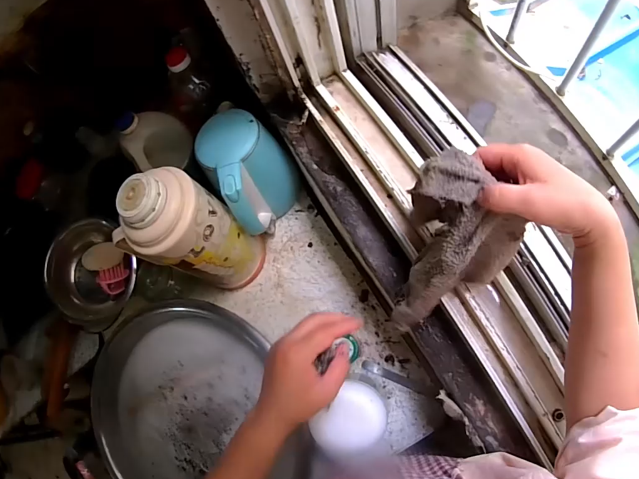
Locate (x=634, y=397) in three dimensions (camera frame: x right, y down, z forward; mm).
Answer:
(268, 132, 226)

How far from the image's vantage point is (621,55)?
65.2 cm

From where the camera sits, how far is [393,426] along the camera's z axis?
586 mm

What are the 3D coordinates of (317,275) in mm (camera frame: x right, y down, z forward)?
(-4, 63, 674)

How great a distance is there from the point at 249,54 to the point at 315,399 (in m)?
0.427

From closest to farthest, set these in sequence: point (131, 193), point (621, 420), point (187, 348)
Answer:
point (621, 420), point (131, 193), point (187, 348)

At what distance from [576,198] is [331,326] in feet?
0.775

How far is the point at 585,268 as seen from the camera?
0.831ft

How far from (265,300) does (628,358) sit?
574 mm

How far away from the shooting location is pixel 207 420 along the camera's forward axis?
594 mm

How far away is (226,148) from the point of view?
53.9 cm

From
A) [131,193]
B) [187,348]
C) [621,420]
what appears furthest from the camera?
[187,348]

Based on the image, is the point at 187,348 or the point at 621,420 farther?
the point at 187,348

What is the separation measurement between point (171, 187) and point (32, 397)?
77.5 centimetres

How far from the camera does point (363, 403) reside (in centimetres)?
46.6

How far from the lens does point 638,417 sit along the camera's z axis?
21.3cm

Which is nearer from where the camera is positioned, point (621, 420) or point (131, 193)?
point (621, 420)

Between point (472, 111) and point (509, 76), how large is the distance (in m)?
0.098

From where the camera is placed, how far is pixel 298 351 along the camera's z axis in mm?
331

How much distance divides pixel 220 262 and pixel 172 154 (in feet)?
0.675

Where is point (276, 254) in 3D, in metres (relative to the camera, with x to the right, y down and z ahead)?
(-0.080, 0.027, 0.703)

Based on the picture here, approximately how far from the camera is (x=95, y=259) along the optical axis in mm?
612
